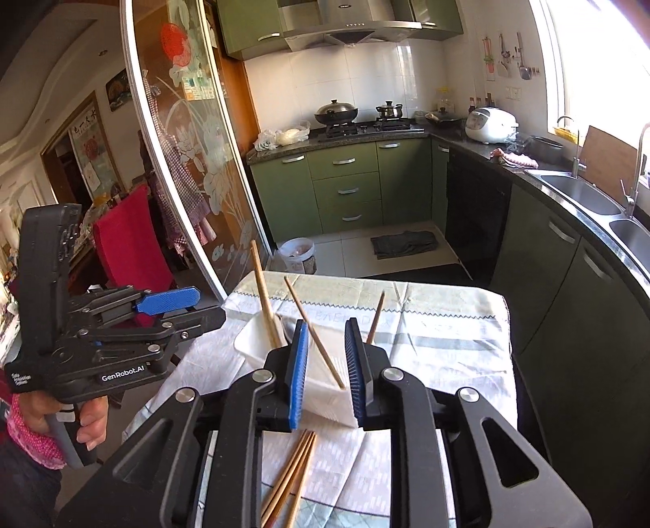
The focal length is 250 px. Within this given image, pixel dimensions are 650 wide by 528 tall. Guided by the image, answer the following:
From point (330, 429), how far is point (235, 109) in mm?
1939

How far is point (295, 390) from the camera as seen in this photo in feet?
0.252

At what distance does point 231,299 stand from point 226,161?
1077 mm

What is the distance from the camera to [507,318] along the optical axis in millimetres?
366

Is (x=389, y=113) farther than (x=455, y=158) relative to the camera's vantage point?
Yes

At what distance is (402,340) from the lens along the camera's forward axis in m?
0.388

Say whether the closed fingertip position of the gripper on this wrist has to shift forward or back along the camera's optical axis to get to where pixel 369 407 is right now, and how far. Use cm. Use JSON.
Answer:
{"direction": "back", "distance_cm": 6.0}

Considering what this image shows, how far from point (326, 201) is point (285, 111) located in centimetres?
89.4

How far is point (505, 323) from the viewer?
357 millimetres

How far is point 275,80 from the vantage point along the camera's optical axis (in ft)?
5.262

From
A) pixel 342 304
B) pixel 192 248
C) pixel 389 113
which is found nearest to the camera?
pixel 342 304

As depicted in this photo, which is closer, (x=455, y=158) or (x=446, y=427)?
(x=446, y=427)

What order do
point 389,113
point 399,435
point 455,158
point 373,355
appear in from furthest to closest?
1. point 389,113
2. point 455,158
3. point 373,355
4. point 399,435

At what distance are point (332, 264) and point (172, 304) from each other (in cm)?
160.4

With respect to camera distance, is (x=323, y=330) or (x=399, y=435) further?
(x=323, y=330)

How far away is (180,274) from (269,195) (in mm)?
1169

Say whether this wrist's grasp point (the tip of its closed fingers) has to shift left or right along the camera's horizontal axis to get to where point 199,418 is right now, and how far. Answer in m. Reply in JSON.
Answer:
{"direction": "left", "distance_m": 0.039}

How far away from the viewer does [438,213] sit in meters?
1.649

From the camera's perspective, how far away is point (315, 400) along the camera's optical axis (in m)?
0.244

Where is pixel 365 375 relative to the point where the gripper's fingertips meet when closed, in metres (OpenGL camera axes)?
(0.014, -0.001, 0.048)

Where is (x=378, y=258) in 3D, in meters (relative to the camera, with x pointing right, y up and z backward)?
(0.389, 0.065, -1.729)

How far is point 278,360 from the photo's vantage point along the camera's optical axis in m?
0.093

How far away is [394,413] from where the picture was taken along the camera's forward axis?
0.066 metres

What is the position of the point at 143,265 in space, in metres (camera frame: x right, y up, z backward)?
(-0.845, 0.015, -0.961)

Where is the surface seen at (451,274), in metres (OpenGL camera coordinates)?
(0.809, -0.039, -1.425)

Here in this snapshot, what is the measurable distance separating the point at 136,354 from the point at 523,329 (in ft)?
3.809

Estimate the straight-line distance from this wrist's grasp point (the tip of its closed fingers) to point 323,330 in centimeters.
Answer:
12.5
